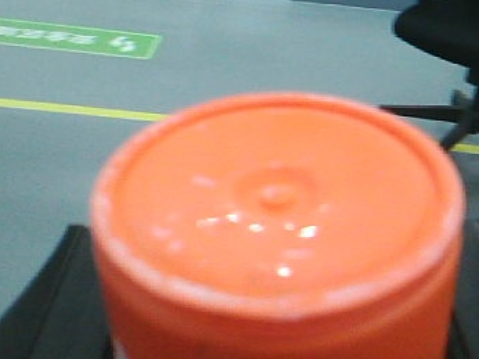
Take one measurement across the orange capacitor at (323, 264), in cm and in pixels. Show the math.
Physical size ~ 4.0 cm
Endpoints: (97, 264), (458, 264)
Size in pixels = 458 - 97 = 361 px
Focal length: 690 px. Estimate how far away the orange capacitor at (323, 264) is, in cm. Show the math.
Distance from the camera = focal length * physical size / size in pixels = 690 * 4.0 / 361 = 7.6 cm
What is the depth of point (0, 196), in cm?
176.0
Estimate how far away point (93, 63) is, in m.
2.542
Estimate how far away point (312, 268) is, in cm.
7.3
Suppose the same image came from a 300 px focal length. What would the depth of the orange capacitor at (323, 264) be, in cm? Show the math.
Distance from the camera = focal length * physical size / size in pixels = 300 * 4.0 / 361 = 3.3 cm
